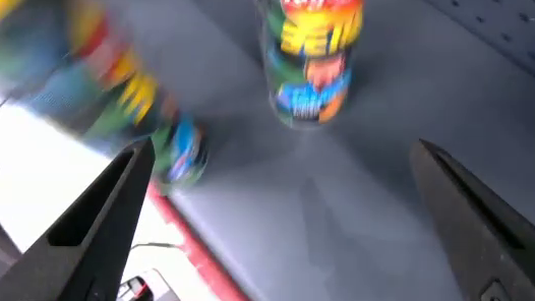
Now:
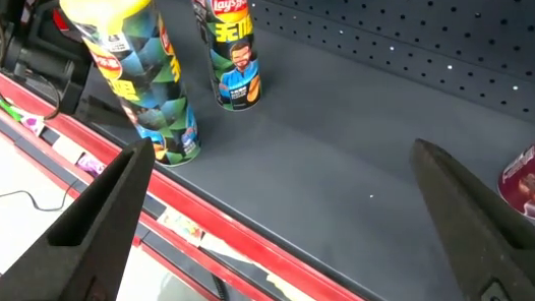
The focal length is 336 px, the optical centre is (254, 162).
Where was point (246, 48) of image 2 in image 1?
[337, 64]
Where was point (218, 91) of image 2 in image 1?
[273, 97]
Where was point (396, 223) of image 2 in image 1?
out of view
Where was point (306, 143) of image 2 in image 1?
[393, 217]
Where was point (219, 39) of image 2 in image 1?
[286, 47]
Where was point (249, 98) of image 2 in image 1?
[321, 115]
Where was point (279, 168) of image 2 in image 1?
[339, 249]
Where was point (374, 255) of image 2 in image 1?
out of view
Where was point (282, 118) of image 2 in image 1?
[365, 158]
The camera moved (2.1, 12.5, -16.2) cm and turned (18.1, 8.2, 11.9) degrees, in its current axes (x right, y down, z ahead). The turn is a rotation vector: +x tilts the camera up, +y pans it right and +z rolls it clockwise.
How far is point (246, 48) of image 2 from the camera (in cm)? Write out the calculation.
Match in image 1: (337, 64)
Lens distortion: small
Without the rotation = (337, 64) rotated by (-18.1, -8.2, -11.9) degrees = (275, 164)
Parallax in y = 164 − 48 = 116 px
Pixels from centre = 164 − 162 = 2 px
Depth = (focal length × move down − pixels from centre × move ahead) ÷ parallax = (336 × 12.5 − 2 × (-16.2)) ÷ 116 = (4200 − (-32.4)) ÷ 116 = 4232.4 ÷ 116 = 36.5 cm
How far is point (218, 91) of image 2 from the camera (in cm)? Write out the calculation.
Match in image 1: (273, 97)
Lens distortion: small
Without the rotation = (273, 97) rotated by (-18.1, -8.2, -11.9) degrees = (222, 206)
Parallax in y = 206 − 91 = 115 px
Pixels from centre = 206 − 162 = 44 px
Depth = (focal length × move down − pixels from centre × move ahead) ÷ parallax = (336 × 12.5 − 44 × (-16.2)) ÷ 115 = (4200 − (-712.8)) ÷ 115 = 4912.8 ÷ 115 = 42.7 cm
